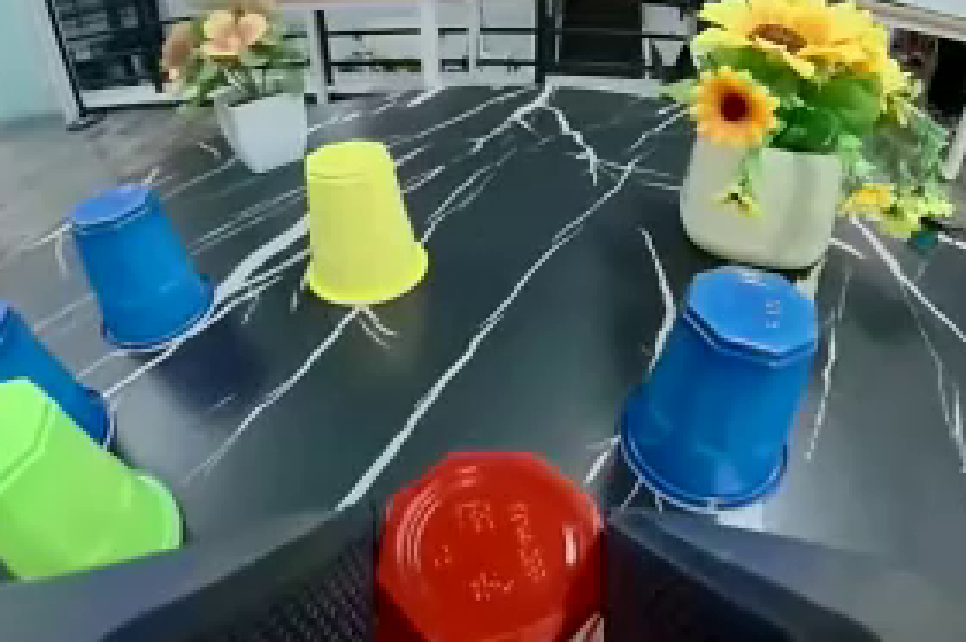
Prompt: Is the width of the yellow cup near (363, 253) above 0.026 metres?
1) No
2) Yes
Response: 2

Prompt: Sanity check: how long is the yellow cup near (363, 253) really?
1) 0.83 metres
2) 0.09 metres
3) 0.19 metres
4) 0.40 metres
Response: 2

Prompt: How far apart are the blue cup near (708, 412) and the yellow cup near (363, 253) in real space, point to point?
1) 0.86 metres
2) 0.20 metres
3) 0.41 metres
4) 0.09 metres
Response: 2

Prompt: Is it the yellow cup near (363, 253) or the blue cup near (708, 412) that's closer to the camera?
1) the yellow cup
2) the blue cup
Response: 2

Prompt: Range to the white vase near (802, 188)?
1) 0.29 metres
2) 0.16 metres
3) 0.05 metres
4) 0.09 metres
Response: 1

